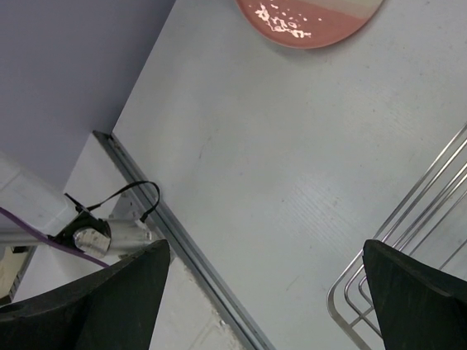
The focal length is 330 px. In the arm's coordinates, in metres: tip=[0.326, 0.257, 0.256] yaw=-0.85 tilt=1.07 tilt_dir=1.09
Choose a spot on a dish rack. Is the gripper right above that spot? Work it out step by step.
Dish rack: pixel (461, 220)
Going straight down, the gripper lands at: (394, 240)
Error right in the picture ≈ 0.068 m
Error up in the picture ≈ 0.021 m
Picture right, in the arm's axes = (cos(yaw), sin(yaw)) = (cos(-0.85), sin(-0.85)) = (0.660, -0.751)
Picture up, in the arm's axes = (-sin(yaw), cos(yaw)) = (0.751, 0.660)
Move = error right × picture right + error up × picture up = 0.068 × (0.660, -0.751) + 0.021 × (0.751, 0.660) = (0.061, -0.037) m
Goal = tip + move = (0.326, 0.257) + (0.061, -0.037) = (0.387, 0.220) m
Length of the move = √(0.061² + (-0.037)²) = 0.071 m
Lined up (within 0.02 m)? 0.071 ≥ 0.02, so no
